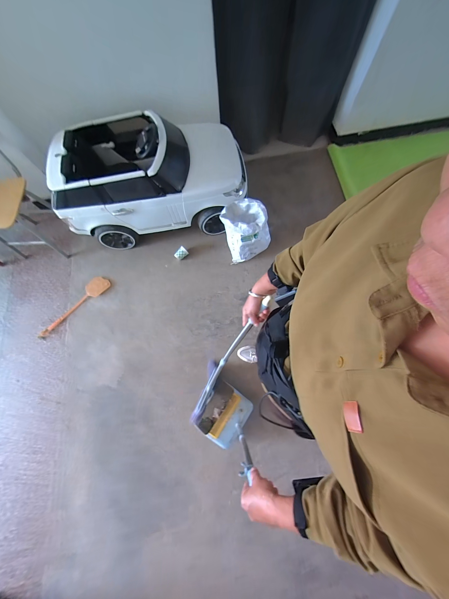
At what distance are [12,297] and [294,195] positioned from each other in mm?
2210

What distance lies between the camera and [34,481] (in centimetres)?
122.0

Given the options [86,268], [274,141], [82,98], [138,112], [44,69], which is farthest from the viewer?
[274,141]

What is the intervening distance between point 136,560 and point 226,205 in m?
2.01

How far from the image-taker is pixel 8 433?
4.216ft

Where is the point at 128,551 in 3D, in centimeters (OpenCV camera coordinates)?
(-49.6, 130.8, 110.7)

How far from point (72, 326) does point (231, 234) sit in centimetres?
123.5

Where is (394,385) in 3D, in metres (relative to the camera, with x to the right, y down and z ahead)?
(0.155, 0.078, 0.194)

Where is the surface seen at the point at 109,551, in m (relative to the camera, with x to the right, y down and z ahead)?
(-0.600, 1.308, 1.110)

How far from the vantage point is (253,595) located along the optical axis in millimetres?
1048

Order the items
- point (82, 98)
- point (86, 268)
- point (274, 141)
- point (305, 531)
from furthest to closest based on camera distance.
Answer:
point (274, 141) → point (86, 268) → point (82, 98) → point (305, 531)

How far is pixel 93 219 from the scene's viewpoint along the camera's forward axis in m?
1.27

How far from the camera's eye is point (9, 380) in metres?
1.37

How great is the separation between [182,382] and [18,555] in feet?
3.91

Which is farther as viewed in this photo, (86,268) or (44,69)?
(86,268)

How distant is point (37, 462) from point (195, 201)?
1.78m

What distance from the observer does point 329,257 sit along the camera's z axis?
29.8 centimetres

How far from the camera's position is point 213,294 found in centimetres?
150.7

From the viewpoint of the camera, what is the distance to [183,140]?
1294mm

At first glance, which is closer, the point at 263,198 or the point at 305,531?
the point at 305,531

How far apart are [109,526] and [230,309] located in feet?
4.46

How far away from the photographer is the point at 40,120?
119.5 cm
